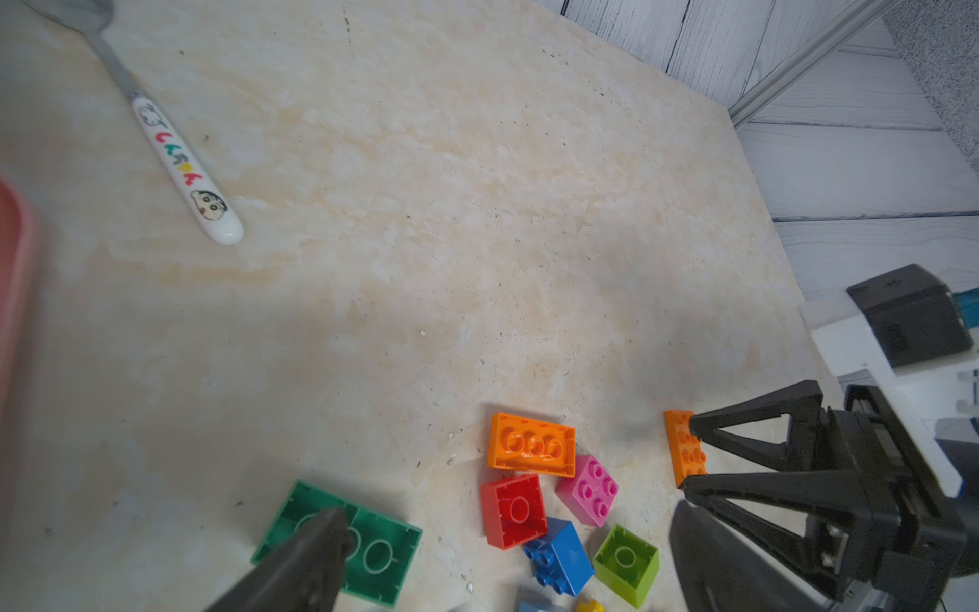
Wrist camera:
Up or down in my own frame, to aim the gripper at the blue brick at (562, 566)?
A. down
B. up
A
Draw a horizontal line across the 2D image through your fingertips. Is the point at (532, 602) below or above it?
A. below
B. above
A
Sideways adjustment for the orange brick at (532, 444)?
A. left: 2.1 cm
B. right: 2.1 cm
B
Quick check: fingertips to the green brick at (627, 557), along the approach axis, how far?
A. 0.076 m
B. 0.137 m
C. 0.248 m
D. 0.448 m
A
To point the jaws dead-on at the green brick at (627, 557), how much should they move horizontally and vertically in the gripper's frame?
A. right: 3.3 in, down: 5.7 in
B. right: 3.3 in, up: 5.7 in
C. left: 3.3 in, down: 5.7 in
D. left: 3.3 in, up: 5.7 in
A
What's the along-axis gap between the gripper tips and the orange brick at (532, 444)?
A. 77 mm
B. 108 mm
B
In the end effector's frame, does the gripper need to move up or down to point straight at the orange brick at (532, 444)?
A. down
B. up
A
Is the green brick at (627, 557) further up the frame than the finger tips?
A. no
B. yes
A
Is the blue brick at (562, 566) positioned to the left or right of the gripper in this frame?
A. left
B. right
B
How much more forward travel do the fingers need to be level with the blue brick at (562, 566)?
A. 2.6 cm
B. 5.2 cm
B
